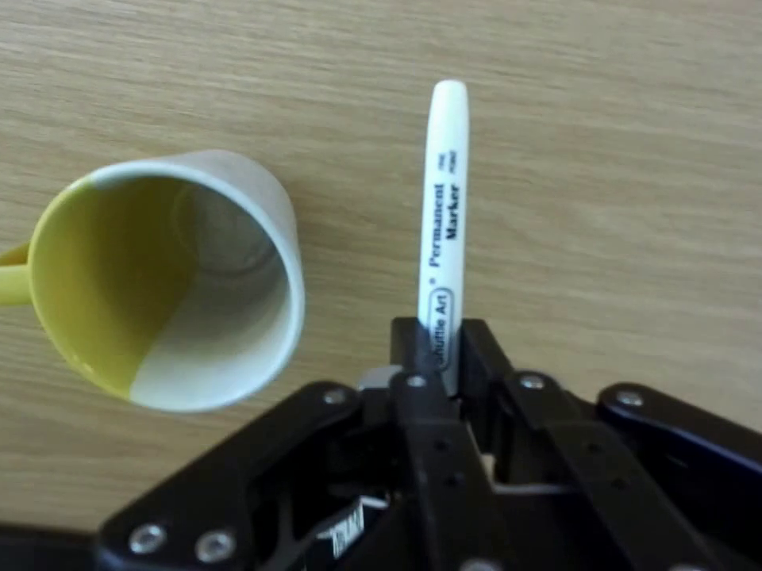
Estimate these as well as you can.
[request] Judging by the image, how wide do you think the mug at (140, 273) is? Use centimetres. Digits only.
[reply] 10.4
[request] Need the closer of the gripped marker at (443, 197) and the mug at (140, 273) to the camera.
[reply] gripped marker
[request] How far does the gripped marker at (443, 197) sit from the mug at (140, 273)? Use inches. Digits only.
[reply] 6.9
